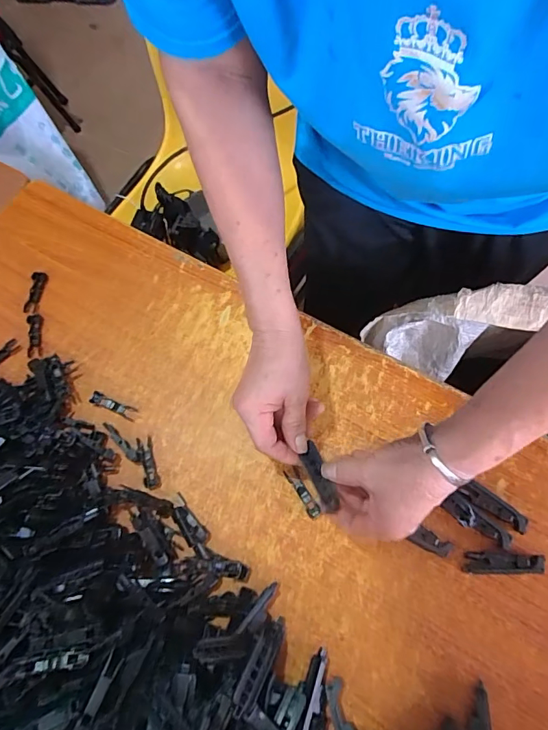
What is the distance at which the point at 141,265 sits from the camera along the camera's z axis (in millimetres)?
564

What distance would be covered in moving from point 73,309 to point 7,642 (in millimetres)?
345

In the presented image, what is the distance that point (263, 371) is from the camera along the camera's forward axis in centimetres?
38.6

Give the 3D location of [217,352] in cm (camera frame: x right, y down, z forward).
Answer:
(-6.4, -1.5, 51.6)

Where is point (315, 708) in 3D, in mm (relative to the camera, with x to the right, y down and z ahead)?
(36, 291, 375)

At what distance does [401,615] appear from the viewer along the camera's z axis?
41.1 cm

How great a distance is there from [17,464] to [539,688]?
1.693 ft

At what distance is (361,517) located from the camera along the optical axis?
0.384 metres

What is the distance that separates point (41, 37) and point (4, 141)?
1.039m

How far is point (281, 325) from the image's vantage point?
386 millimetres

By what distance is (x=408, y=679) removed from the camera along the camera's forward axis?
1.294 ft

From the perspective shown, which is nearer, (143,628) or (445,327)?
(143,628)

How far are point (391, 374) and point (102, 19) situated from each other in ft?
6.281

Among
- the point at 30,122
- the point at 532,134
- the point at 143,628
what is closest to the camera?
the point at 532,134

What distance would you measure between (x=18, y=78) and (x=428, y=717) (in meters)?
1.323

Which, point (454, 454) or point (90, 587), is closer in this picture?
point (454, 454)

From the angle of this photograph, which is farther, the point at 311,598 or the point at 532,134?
the point at 311,598

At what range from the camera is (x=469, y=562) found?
41.3 centimetres

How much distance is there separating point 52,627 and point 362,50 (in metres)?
0.472

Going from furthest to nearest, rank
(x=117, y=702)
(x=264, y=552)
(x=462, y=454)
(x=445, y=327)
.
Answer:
1. (x=445, y=327)
2. (x=264, y=552)
3. (x=117, y=702)
4. (x=462, y=454)

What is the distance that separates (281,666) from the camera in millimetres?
404

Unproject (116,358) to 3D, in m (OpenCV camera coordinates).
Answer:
(-0.182, -0.008, 0.522)

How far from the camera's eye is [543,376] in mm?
283
